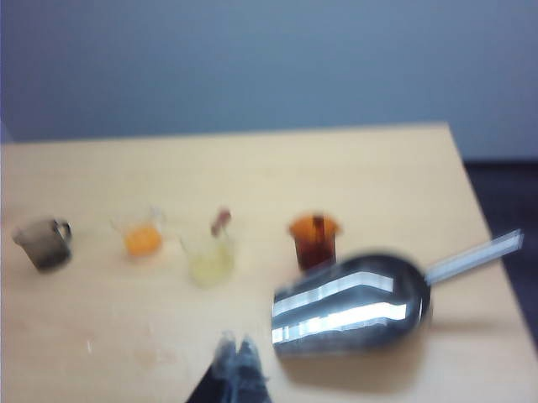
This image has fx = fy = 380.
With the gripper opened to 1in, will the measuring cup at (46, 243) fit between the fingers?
no
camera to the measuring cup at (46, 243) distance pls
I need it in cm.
about 56.5cm
